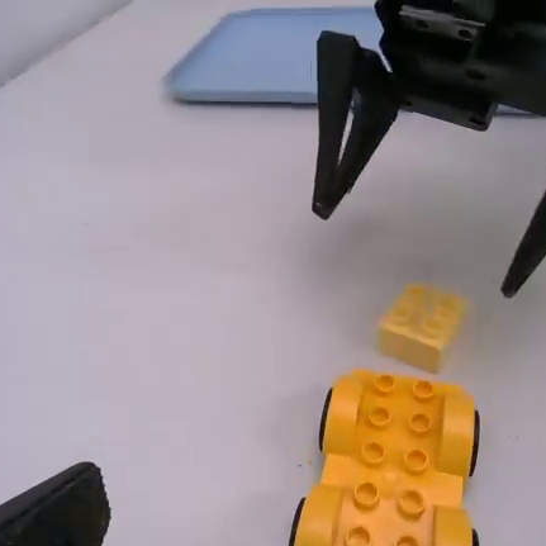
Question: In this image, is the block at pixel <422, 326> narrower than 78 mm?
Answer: yes

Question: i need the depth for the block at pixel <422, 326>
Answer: 237 mm or so.

